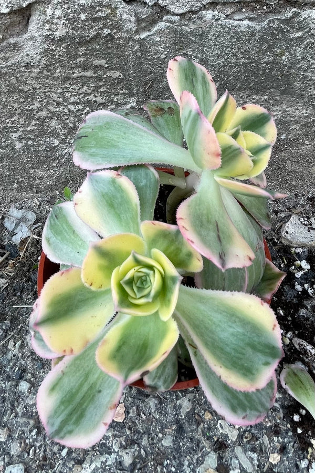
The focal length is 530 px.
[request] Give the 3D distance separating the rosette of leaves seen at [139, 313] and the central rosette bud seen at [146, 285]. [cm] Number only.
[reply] 1.6
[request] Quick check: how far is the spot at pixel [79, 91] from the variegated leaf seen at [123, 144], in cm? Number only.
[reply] 13.1
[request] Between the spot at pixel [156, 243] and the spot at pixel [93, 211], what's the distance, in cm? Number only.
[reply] 4.5
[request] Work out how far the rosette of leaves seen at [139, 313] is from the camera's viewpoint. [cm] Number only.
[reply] 28.4
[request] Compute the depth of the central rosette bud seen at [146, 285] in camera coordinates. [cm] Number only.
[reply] 29.2
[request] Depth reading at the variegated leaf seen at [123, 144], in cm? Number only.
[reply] 33.1
